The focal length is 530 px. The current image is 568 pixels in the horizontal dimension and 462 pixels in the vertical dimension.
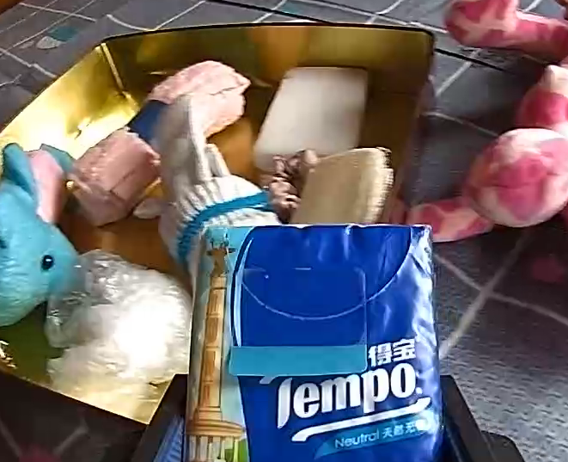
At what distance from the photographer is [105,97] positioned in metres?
0.426

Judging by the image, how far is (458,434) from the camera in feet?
0.301

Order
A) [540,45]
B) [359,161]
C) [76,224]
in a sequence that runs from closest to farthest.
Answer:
[359,161], [540,45], [76,224]

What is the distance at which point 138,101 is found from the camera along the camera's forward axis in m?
0.430

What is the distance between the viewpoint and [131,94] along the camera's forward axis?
43.8 cm

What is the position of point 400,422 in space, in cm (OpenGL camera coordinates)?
(2.2, -3.7, -9.4)

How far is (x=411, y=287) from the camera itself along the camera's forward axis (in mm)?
108

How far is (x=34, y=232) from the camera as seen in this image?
24.9cm

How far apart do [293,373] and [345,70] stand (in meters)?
0.286

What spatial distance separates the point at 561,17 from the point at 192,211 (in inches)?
15.59

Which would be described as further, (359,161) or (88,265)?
(88,265)

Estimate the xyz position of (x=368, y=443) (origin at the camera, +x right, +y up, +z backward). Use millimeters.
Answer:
(16, -40, -93)

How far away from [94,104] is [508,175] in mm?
350

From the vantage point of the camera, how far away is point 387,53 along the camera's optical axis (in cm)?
33.3

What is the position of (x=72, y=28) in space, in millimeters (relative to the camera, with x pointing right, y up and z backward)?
(-265, 251, -587)

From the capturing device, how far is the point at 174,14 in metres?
0.534

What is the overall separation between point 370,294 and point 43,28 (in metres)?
0.678

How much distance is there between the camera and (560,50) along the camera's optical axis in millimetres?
280

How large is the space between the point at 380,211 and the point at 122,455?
14.8 centimetres

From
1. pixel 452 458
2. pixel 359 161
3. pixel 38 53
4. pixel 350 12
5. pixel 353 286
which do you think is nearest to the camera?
pixel 452 458

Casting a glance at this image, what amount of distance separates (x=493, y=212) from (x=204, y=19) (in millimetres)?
417

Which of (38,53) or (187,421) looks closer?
(187,421)
